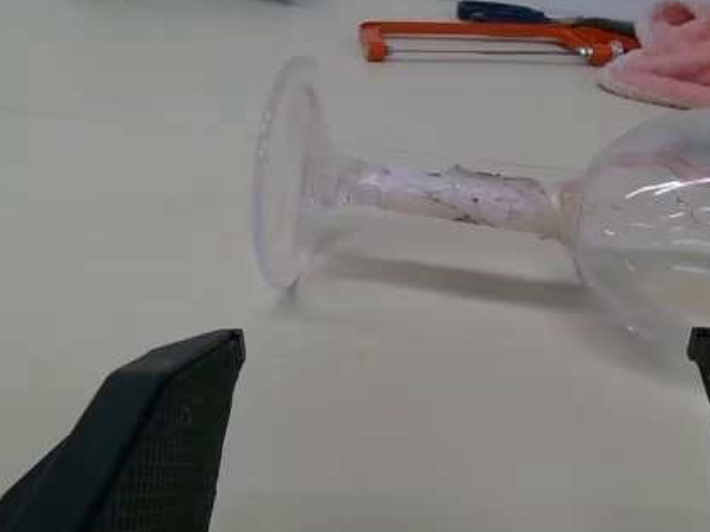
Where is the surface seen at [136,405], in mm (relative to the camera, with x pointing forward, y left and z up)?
(71, 23, -15)

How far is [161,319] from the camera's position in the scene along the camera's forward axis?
0.653ft

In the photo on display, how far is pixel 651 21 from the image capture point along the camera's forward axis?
50.7 centimetres

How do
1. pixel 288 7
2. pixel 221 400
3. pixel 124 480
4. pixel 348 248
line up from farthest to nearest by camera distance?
pixel 288 7
pixel 348 248
pixel 221 400
pixel 124 480

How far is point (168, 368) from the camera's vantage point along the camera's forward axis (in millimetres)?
78

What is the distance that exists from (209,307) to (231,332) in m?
0.109

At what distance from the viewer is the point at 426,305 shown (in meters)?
0.213

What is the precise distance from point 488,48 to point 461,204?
1.197 ft

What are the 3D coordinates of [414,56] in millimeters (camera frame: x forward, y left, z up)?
(482, -44, 151)

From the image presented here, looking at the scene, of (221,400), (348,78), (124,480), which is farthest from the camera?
(348,78)

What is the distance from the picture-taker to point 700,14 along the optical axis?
487 mm

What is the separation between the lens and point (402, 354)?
193 millimetres

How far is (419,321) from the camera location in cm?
20.7

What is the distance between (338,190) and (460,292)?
0.173ft

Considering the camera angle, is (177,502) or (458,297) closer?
(177,502)

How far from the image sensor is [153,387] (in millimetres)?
74

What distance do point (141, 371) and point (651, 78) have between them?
449 mm

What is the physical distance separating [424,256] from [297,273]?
46 millimetres

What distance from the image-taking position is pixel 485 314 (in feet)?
0.692

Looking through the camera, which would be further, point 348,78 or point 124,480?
point 348,78

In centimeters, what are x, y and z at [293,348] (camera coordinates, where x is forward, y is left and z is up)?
(19.2, 1.7, -2.4)

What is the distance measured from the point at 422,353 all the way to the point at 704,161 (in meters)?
0.094
